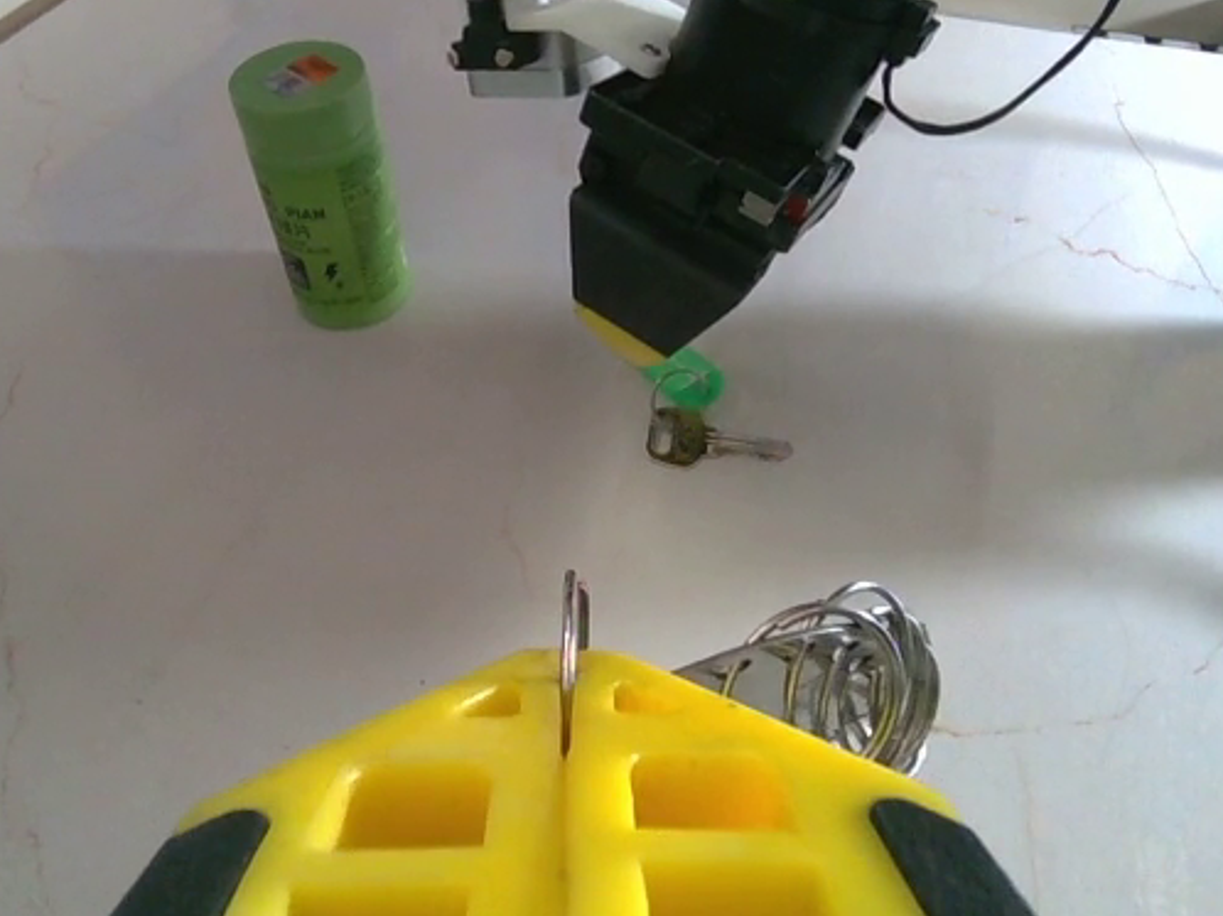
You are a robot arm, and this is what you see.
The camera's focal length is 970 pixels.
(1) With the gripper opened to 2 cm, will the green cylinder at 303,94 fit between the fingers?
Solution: No
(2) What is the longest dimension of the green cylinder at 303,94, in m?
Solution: Roughly 0.115 m.
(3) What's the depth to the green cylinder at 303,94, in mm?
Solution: Depth: 336 mm.
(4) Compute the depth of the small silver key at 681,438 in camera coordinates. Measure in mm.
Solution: Depth: 352 mm.
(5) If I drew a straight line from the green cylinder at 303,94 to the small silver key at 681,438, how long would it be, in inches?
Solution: That's roughly 7.1 in.
